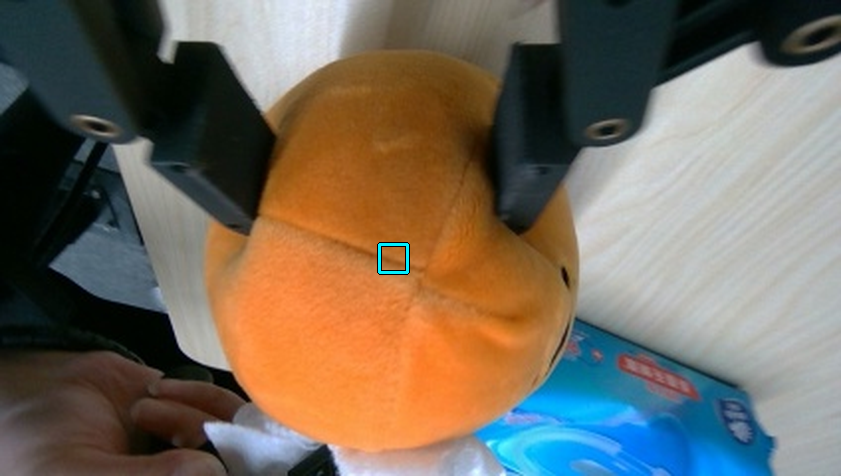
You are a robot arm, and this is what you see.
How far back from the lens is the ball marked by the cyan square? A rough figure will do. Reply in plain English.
Looks like 8 centimetres.
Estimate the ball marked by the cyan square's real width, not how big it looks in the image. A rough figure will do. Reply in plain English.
About 7 centimetres, judging by the image.
